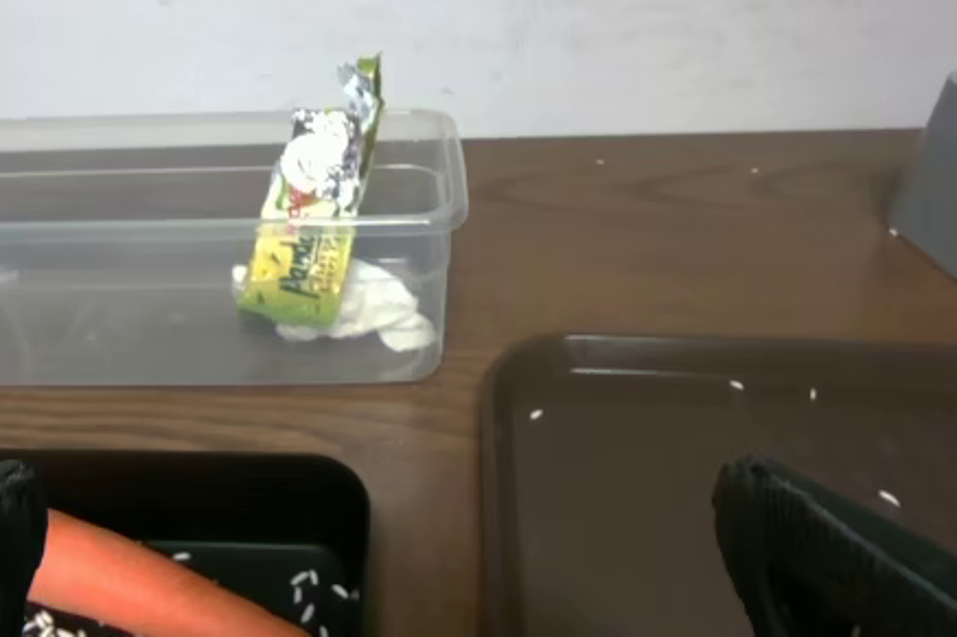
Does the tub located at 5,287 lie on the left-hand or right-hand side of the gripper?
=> left
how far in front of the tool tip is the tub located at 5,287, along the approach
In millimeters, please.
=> 209 millimeters
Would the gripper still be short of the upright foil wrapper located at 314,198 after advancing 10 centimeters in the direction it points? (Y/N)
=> Y
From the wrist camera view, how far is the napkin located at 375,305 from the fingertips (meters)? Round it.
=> 0.23 meters
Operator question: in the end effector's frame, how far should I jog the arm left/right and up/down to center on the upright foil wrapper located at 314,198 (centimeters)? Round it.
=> 4 centimeters to the left; 7 centimeters down
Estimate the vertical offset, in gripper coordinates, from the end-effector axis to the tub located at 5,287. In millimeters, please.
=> 88 millimeters down
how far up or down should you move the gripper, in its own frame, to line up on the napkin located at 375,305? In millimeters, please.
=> 96 millimeters down
